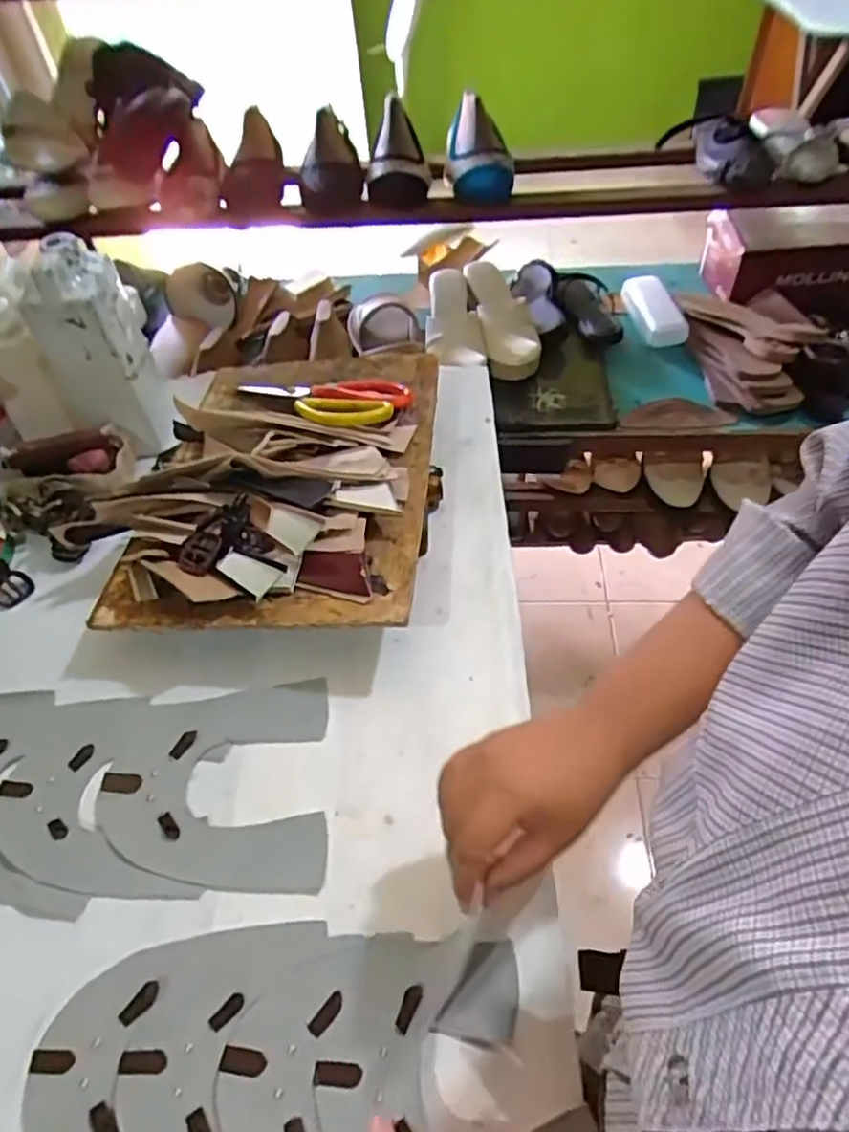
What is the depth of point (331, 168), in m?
0.81
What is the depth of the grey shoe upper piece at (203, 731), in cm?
48.1
